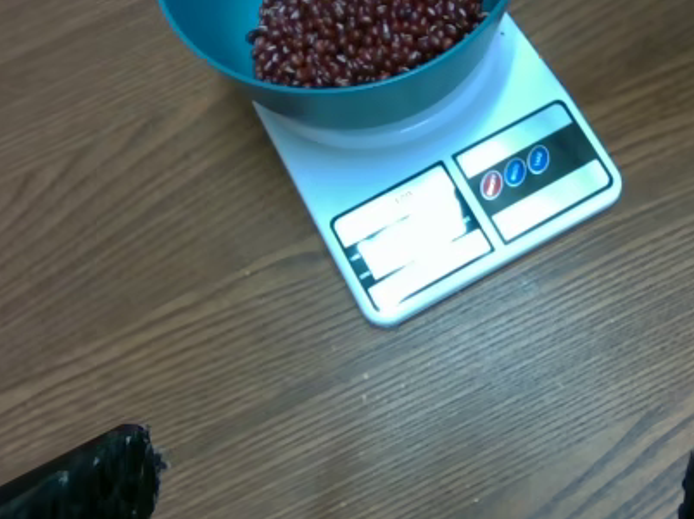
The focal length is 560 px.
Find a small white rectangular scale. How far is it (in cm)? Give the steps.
Pixel: (441, 190)
Endpoints: (314, 221), (564, 88)
Apparent size = sqrt((564 - 314)**2 + (221 - 88)**2) = 283 px
Real size ~ 15.2 cm
Distance = focal length * real size / apparent size = 560 * 15.2 / 283 = 30.1 cm
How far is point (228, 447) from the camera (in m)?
0.280
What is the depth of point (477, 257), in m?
0.286
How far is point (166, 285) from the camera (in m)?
0.309
